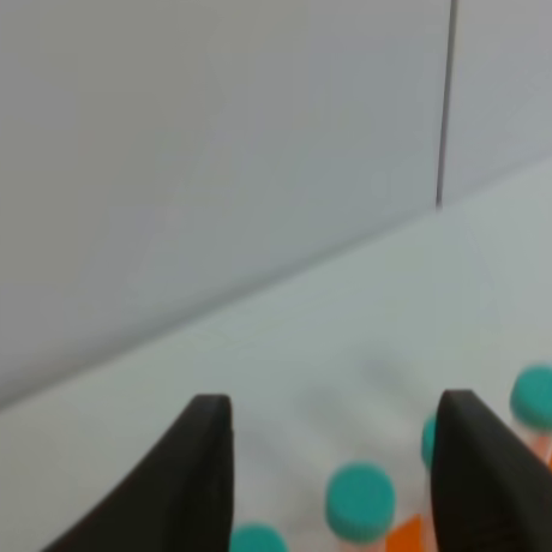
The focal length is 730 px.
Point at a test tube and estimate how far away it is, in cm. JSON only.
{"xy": [360, 491], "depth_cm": 20.0}
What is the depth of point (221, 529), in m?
0.112
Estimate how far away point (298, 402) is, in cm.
35.8
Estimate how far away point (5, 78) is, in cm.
28.9
